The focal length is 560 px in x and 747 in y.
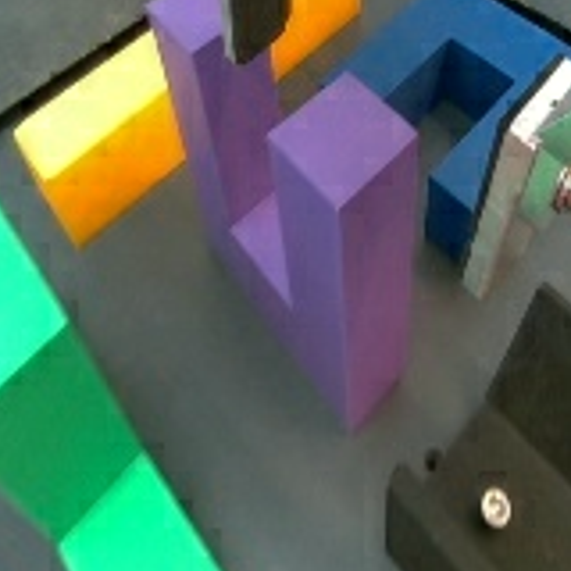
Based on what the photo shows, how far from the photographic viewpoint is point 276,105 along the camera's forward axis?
211 millimetres

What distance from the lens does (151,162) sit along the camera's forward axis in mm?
286

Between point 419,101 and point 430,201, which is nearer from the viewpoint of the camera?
point 430,201

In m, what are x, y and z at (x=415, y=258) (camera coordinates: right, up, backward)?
(0.060, 0.009, -0.253)

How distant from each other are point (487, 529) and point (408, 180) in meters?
0.10

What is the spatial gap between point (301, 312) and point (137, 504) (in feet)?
0.23

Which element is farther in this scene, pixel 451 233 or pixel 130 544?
pixel 451 233

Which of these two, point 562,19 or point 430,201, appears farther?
point 562,19

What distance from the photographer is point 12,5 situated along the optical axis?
1.055ft

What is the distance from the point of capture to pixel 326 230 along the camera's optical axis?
0.15m

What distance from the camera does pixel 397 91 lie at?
26.5 centimetres

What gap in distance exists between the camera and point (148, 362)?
246 millimetres

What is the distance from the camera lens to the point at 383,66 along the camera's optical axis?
27.0 cm

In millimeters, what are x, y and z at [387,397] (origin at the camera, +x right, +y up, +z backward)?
(41, -34, -224)

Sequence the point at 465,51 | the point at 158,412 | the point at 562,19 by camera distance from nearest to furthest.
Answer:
the point at 158,412
the point at 465,51
the point at 562,19

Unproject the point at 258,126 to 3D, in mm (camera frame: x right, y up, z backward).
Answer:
(-10, 45, -210)

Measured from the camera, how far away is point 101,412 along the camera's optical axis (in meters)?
0.16

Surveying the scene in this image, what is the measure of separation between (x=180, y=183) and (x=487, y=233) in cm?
19.5

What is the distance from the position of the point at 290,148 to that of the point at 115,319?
0.451ft

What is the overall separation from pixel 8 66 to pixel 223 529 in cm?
23.8

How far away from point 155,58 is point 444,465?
0.654 ft

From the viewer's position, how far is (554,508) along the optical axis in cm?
19.0

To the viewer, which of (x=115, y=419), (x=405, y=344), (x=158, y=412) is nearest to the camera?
(x=115, y=419)
